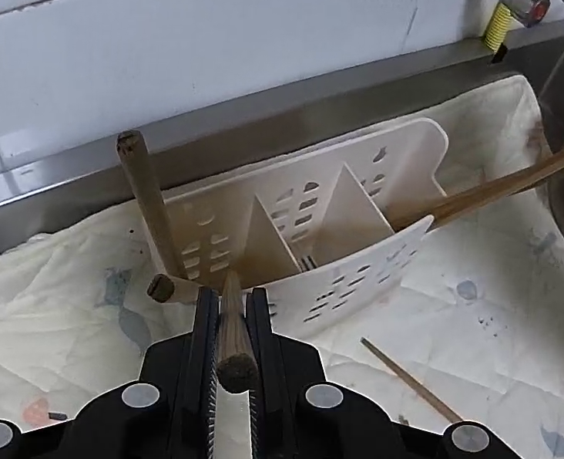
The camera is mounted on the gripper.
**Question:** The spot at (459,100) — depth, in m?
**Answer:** Approximately 0.442 m

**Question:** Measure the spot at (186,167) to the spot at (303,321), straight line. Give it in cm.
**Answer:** Approximately 13.1 cm

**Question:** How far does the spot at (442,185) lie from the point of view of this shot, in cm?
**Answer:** Approximately 45.6 cm

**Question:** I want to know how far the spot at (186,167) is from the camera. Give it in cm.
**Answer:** Approximately 32.1 cm

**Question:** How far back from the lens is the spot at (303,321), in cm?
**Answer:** Approximately 30.5 cm

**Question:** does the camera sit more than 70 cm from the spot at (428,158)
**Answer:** No

